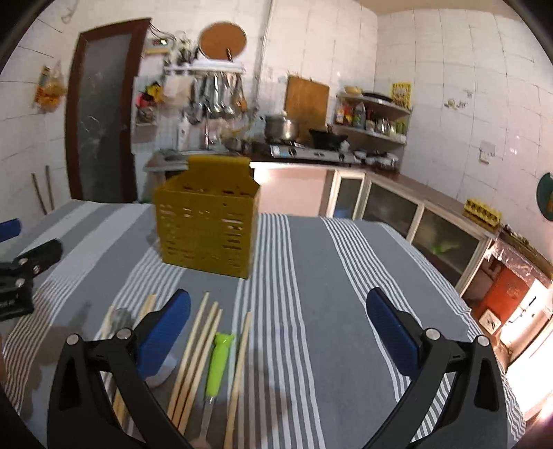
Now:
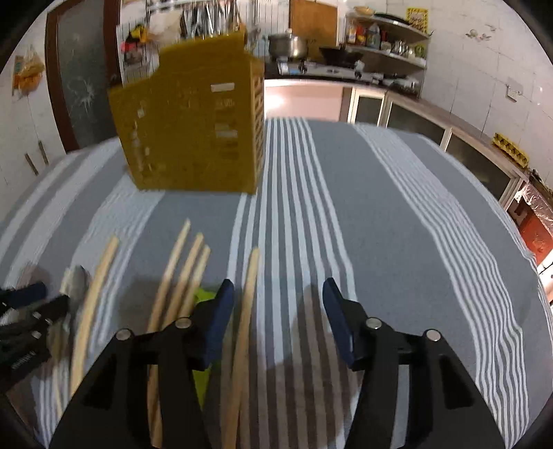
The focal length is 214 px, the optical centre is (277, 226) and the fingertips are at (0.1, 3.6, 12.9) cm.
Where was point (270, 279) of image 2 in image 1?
[257, 330]
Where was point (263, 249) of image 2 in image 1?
[253, 313]
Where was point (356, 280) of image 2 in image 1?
[306, 333]
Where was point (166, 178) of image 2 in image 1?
[187, 259]
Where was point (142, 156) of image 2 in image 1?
[171, 241]
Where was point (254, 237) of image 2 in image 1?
[248, 305]
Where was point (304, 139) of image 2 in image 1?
[284, 235]
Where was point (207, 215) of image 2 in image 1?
[216, 289]
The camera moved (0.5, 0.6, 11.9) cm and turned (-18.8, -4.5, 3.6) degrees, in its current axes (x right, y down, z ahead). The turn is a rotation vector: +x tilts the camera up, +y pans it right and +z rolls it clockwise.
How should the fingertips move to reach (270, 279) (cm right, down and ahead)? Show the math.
Match in image 1: (257, 330)
Lens distortion: too large to triangulate
Depth ≈ 14.1 cm
Right of the camera = (x - centre x) · depth / focal length = (270 - 277) · 14.1 / 214 = -0.5 cm
Down from the camera = (y - centre y) · depth / focal length = (279 - 226) · 14.1 / 214 = 3.5 cm
From the fingertips = (right, down, depth) - fingertips = (-0.5, 3.5, 14.1) - (0.1, 3.6, 12.9) = (-0.6, -0.1, 1.2) cm
Would closing now pinch that exact spot? maybe
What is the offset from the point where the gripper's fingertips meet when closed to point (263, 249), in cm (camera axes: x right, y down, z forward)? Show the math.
Match in image 1: (253, 313)
Lens distortion: too large to triangulate
Depth ≈ 15.8 cm
Right of the camera = (x - centre x) · depth / focal length = (263 - 277) · 15.8 / 214 = -1.0 cm
Down from the camera = (y - centre y) · depth / focal length = (249 - 226) · 15.8 / 214 = 1.7 cm
From the fingertips = (right, down, depth) - fingertips = (-1.0, 1.7, 15.8) - (0.1, 3.6, 12.9) = (-1.1, -1.9, 2.9) cm
Would closing now pinch that exact spot? no
